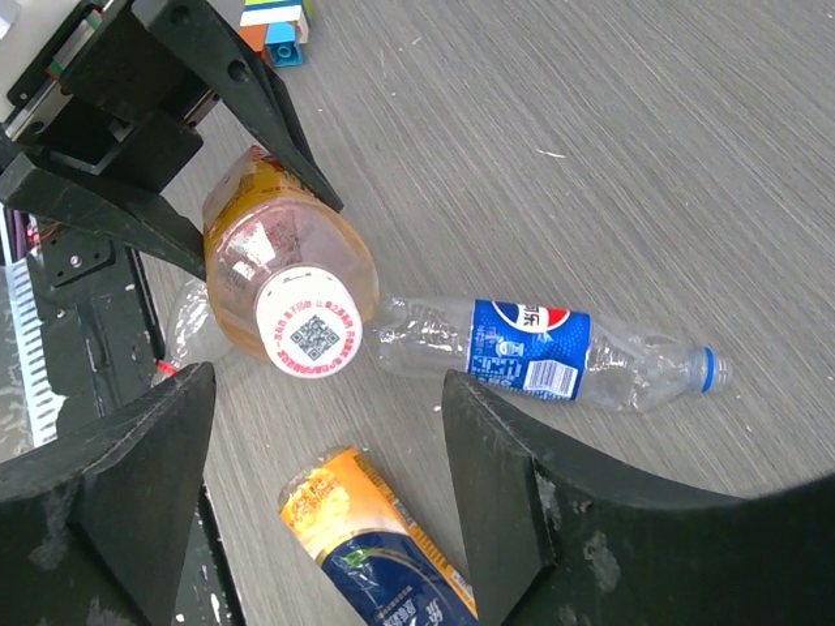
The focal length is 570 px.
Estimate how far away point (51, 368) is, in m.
0.51
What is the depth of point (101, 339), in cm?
51.4
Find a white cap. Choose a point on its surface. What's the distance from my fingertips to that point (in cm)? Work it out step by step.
Where the fingertips would meet: at (324, 378), depth ~ 14.9 cm
White cap: at (307, 313), depth ~ 16.2 cm
Forward = object depth - fingertip depth = 16.2 - 14.9 = 1.3 cm
Right of the fingertips ~ -0.5 cm
Down from the fingertips ~ -1.7 cm
Total distance = sqrt(forward**2 + right**2 + down**2) = sqrt(1.3**2 + (-0.5)**2 + (-1.7)**2) = 2.2 cm
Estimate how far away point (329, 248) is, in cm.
19.0
